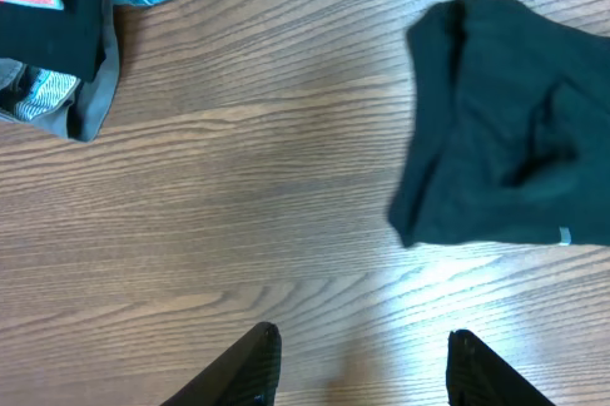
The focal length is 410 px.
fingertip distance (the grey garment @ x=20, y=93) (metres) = 0.31
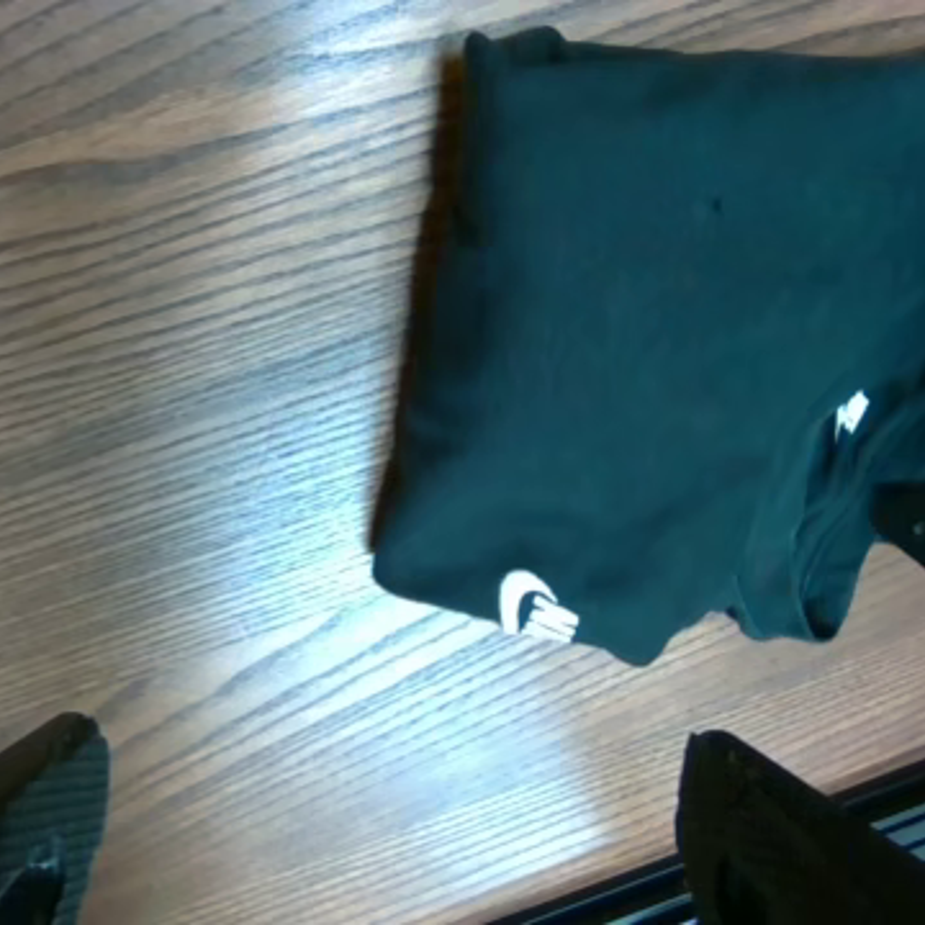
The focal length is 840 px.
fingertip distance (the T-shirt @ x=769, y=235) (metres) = 0.18
